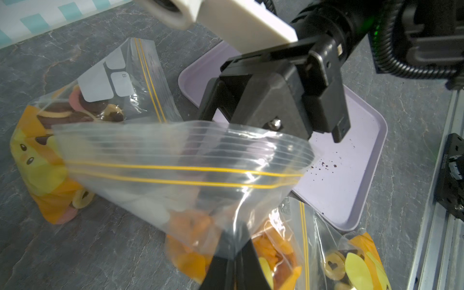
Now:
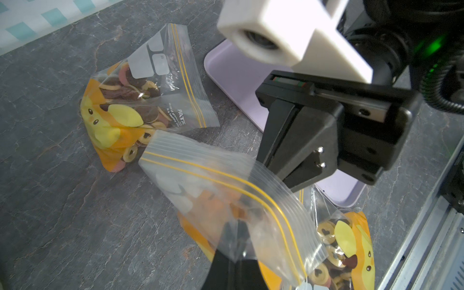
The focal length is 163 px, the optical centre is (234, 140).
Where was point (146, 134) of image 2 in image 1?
hidden
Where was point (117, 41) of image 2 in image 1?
[74, 61]
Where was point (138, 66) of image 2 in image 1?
[92, 87]
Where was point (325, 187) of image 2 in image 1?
[324, 208]
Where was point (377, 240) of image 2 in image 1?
[387, 264]
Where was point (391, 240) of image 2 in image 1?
[400, 260]
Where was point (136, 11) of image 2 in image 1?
[99, 30]
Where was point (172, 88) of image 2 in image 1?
[139, 111]
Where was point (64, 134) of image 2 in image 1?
out of view
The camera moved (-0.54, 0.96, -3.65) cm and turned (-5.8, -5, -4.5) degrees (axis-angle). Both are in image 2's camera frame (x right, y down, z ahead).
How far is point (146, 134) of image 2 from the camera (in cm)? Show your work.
Same point in image 1: hidden, so can't triangulate
Depth ≈ 24.8 cm
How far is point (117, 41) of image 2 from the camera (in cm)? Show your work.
Same point in image 1: (74, 61)
Lens distortion: small, but non-square pixels can throw off triangulation
Depth ≈ 31.5 cm
